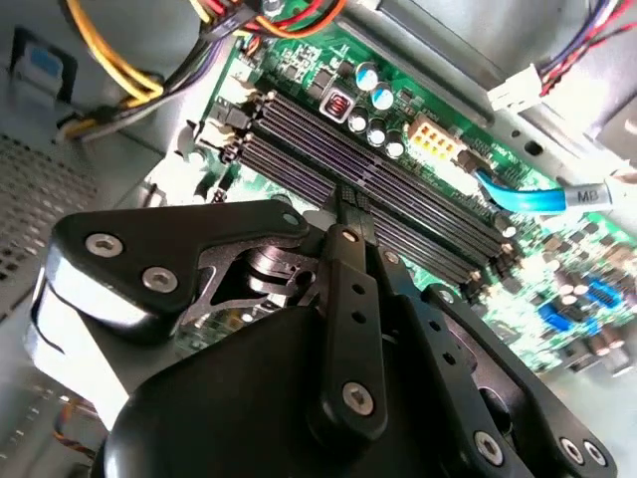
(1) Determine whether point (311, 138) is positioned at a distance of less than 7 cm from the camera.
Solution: no
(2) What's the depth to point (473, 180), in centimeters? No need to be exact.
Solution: 17 cm
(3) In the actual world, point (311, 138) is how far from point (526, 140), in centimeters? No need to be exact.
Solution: 9 cm
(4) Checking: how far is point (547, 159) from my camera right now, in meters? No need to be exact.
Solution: 0.18 m
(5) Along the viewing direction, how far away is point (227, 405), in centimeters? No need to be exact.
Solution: 6 cm
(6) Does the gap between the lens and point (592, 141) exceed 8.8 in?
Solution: no
